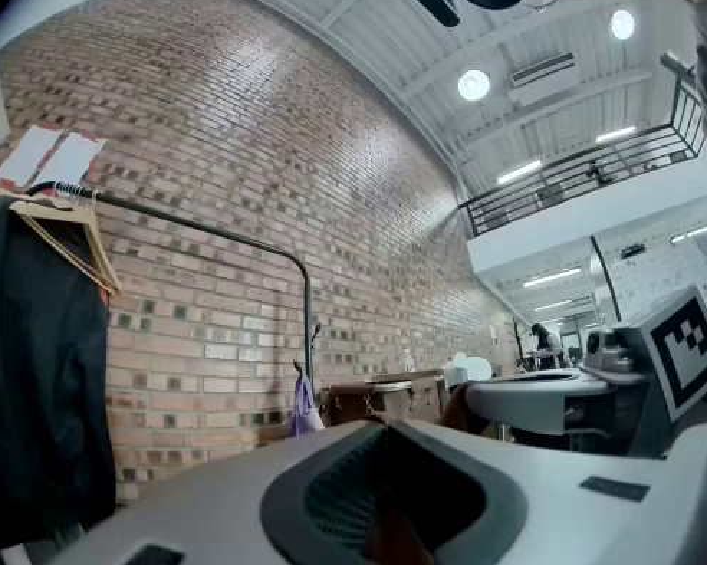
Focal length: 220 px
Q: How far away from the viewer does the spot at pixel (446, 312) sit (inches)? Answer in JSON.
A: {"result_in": 80.7}
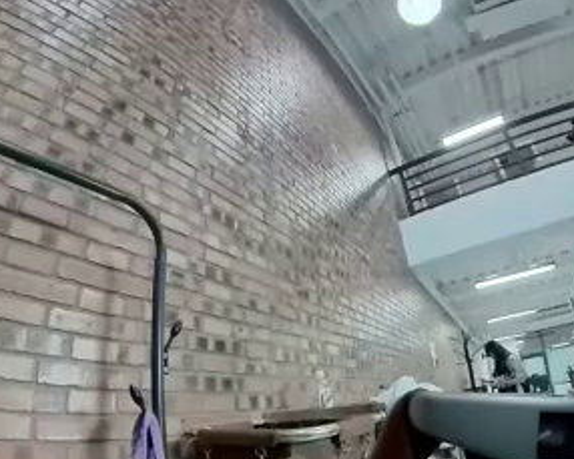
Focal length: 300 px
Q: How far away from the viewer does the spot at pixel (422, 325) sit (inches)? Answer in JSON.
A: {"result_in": 123.1}
